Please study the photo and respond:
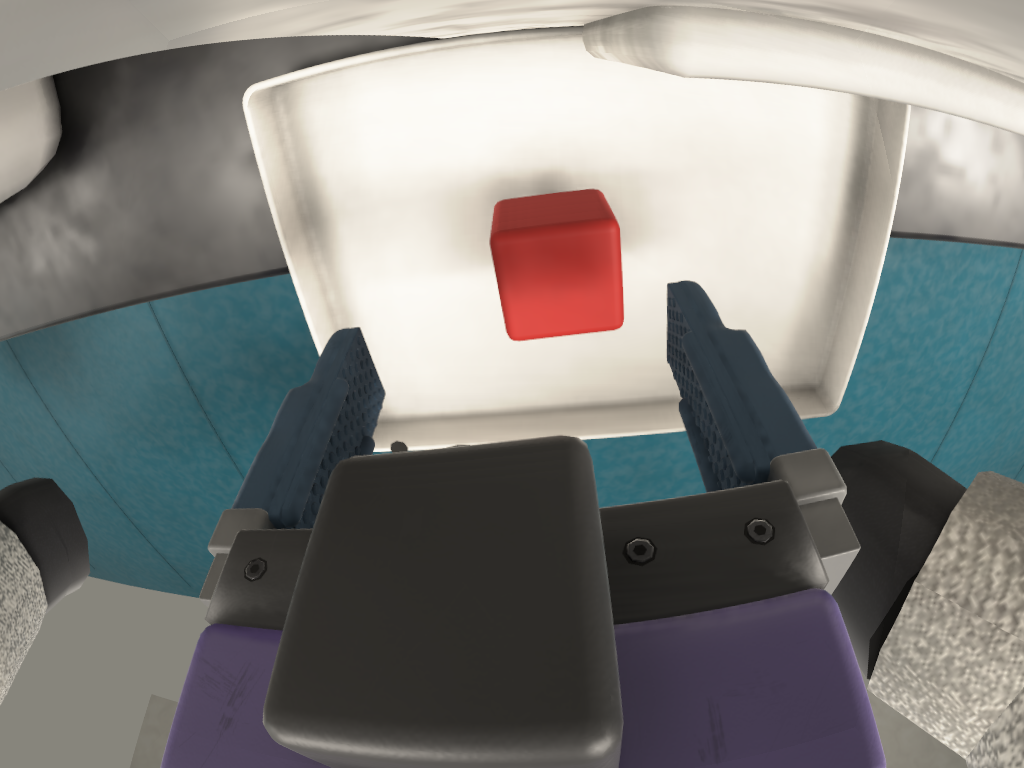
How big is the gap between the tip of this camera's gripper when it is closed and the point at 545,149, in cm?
13.7

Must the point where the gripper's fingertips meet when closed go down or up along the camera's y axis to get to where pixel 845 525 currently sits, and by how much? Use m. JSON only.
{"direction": "down", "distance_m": 0.038}

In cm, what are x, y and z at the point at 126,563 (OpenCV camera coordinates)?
(-245.7, 114.4, 244.3)

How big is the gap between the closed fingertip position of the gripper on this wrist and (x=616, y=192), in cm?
14.3

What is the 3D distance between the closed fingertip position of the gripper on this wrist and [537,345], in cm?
16.0

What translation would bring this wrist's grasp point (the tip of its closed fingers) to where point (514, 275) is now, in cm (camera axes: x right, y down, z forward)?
(0.0, -3.0, 4.1)

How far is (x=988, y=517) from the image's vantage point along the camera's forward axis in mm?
191

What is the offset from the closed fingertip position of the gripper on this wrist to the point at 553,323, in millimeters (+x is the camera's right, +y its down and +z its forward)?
(16, -12, 55)

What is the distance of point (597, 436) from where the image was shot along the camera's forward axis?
0.322 m

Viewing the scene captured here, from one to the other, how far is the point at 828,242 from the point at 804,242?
0.018m

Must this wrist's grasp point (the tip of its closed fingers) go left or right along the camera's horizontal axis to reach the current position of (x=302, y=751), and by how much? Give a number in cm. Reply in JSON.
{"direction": "left", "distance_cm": 2.0}

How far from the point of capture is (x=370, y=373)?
15.9cm

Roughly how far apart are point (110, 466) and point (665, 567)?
262.9 centimetres

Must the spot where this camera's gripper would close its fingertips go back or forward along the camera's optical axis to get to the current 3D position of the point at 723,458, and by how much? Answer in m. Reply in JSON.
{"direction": "back", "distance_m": 0.052}

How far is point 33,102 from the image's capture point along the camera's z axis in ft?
0.535

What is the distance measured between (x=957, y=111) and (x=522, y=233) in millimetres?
154

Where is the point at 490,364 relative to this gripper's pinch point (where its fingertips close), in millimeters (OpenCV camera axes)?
(-15, 1, 169)

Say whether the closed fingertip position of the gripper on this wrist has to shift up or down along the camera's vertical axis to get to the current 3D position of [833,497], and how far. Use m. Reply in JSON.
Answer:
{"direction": "down", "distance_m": 0.034}

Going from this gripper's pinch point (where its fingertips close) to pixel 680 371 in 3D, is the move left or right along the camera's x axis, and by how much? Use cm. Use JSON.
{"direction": "right", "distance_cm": 4.7}

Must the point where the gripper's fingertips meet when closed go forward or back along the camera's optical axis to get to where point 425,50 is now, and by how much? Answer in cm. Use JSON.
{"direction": "forward", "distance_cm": 2.7}
